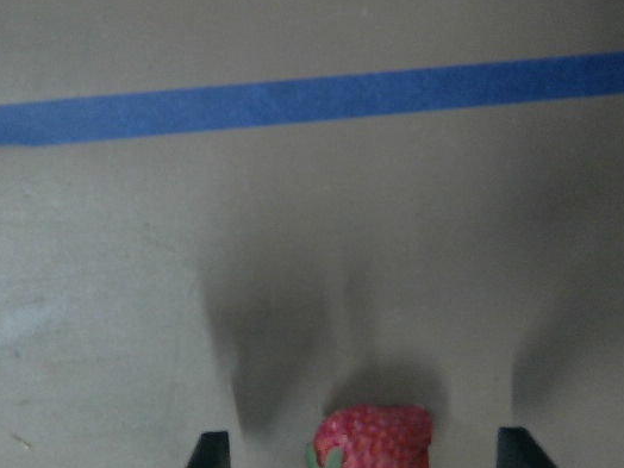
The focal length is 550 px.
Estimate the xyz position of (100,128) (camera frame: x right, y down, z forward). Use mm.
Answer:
(-49, -25, 131)

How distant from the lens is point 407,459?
0.449ft

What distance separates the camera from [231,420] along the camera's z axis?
156mm

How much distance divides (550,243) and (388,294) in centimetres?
4.5

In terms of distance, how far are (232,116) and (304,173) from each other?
0.86 inches

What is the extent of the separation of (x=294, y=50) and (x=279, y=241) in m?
0.046

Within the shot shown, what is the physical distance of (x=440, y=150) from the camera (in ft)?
0.452

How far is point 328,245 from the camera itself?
0.469 ft

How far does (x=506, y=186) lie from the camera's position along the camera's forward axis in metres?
0.141

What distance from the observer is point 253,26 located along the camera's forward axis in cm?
12.7

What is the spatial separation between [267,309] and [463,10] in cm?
8.7

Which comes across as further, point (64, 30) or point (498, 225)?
point (498, 225)

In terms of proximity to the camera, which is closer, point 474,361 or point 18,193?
point 18,193

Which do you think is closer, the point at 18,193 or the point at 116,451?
the point at 18,193

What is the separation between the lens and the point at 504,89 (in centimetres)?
13.4

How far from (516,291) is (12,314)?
133 mm

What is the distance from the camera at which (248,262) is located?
14.3 centimetres

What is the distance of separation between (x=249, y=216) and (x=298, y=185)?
1.5cm

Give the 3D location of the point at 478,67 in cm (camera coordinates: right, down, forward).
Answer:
(4.0, -4.0, 13.2)

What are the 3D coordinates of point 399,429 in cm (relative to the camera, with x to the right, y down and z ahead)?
(2.3, 5.1, 14.1)

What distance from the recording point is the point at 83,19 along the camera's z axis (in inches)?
4.88
